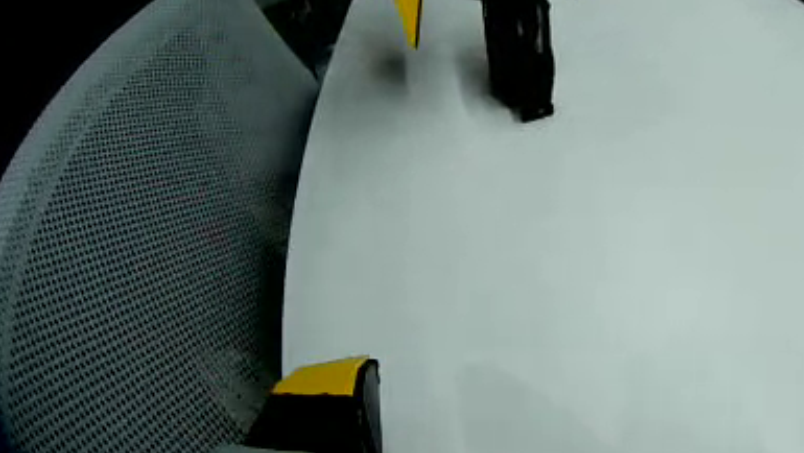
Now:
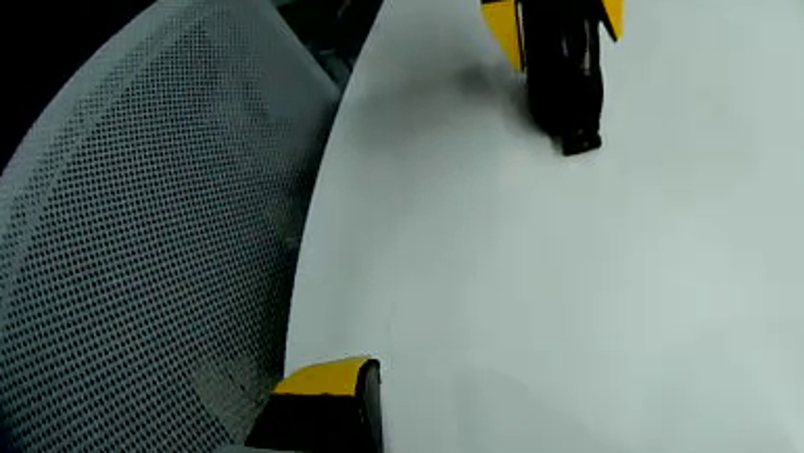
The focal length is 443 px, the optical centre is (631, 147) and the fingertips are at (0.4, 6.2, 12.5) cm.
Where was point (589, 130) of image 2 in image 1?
[543, 100]
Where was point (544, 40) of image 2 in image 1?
[501, 25]
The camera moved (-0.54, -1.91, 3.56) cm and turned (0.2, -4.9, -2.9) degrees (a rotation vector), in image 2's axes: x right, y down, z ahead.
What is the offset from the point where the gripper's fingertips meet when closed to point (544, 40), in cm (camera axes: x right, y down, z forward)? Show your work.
Match in image 1: (501, 25)
Lens distortion: too large to triangulate
Depth by eye ≈ 25.1 cm
Right of the camera ≈ -5.1 cm
Down from the camera ≈ -6.3 cm
From the fingertips = (right, down, depth) - fingertips = (-5.1, -6.3, 25.1) - (0.4, 6.2, 12.5) = (-5.5, -12.5, 12.6) cm
Between the fingers? no
